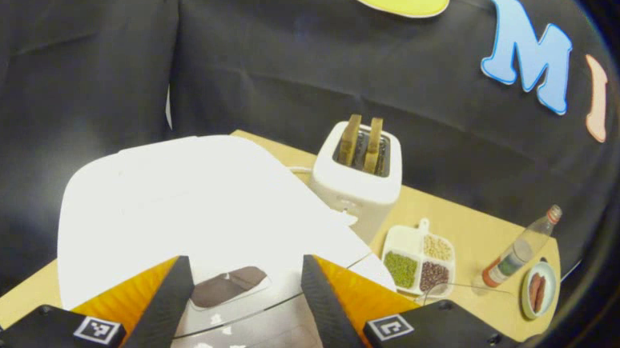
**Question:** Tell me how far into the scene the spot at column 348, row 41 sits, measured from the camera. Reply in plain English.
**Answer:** Looks like 56.4 cm.

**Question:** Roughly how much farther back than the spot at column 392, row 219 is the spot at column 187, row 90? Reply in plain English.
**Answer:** Close to 21.1 cm.

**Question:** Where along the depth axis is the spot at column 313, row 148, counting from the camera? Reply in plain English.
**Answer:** About 78.6 cm from the camera.

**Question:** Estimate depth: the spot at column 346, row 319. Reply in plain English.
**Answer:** Looks like 9.1 cm.

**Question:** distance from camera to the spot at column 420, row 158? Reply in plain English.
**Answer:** Around 69.7 cm.

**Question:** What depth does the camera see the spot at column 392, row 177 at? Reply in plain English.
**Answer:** Approximately 41.7 cm.

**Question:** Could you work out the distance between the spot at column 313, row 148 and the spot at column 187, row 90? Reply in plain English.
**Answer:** Estimated: 49.8 cm.

